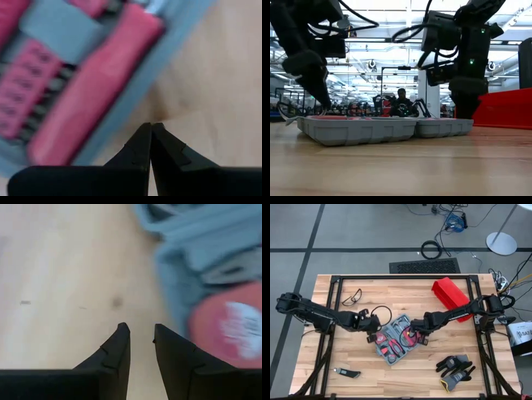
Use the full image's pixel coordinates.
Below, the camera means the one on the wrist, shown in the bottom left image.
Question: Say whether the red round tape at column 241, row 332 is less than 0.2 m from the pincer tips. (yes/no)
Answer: Yes.

